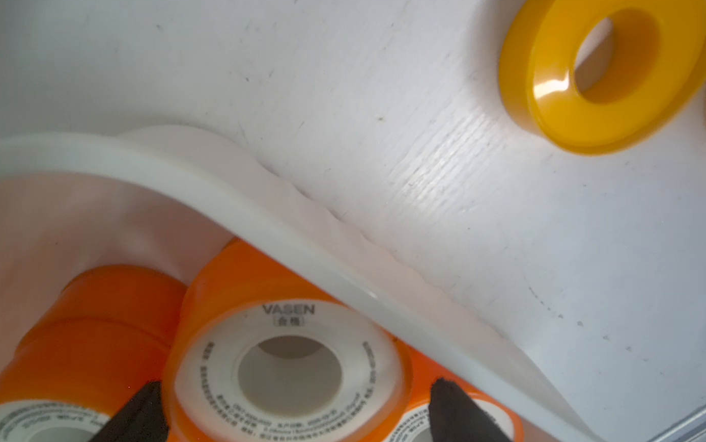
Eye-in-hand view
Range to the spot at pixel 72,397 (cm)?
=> 8.9 cm
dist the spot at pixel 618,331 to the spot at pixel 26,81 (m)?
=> 0.268 m
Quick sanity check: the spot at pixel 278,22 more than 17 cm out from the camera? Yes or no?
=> No
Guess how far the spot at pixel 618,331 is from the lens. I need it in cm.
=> 18.7 cm
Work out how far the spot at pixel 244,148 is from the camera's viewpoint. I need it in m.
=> 0.119 m
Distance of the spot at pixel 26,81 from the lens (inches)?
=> 3.9 in
